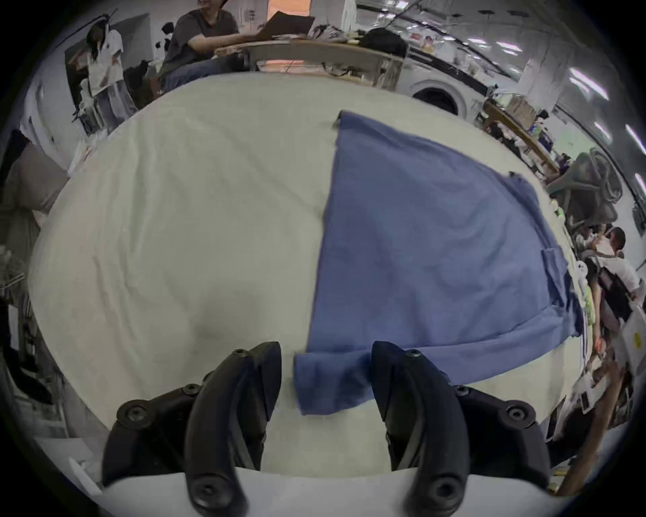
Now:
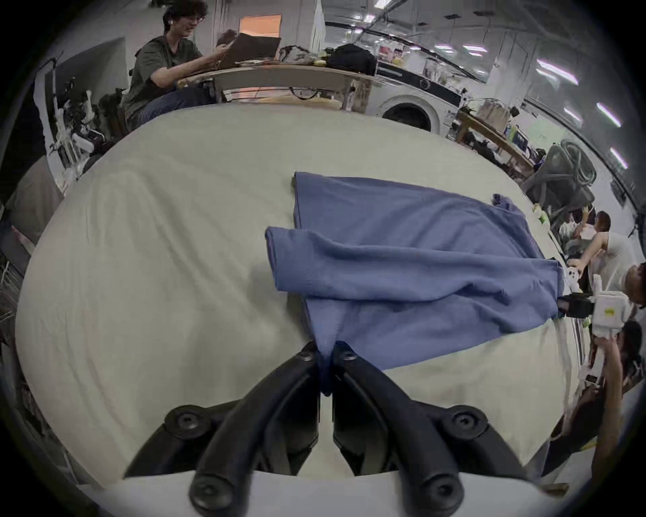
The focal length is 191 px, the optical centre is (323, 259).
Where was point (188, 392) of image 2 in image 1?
[227, 254]
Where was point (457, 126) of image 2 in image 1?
[484, 118]
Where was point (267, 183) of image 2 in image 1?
[312, 123]
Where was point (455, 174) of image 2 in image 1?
[475, 148]
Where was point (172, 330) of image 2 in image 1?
[223, 207]
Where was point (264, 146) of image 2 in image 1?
[306, 102]
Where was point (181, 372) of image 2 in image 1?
[224, 238]
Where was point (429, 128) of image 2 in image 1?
[456, 113]
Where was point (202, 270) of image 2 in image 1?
[257, 168]
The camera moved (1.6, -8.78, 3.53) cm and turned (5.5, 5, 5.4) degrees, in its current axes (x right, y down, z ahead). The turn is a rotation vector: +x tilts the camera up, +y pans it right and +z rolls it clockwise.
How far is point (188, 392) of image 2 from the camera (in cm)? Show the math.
In image 1: (227, 254)
Lens distortion: too large to triangulate
Depth by eye: about 10.3 cm
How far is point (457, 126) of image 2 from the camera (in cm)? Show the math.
In image 1: (484, 118)
Lens distortion: too large to triangulate
Depth by eye: about 87.7 cm
